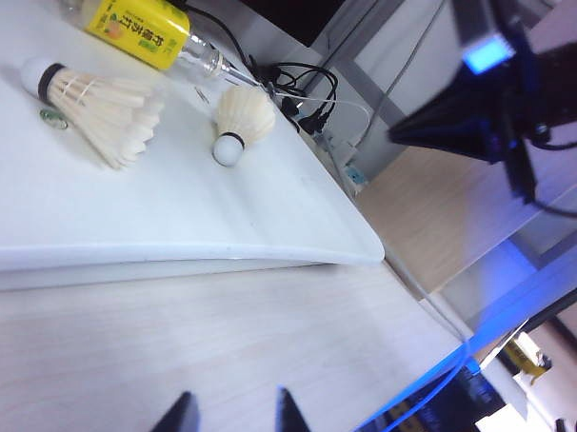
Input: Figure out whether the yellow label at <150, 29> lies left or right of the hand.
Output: left
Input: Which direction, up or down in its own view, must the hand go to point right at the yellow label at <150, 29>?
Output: up
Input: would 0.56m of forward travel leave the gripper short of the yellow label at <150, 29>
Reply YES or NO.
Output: NO
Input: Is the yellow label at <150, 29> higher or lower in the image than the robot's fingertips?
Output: higher
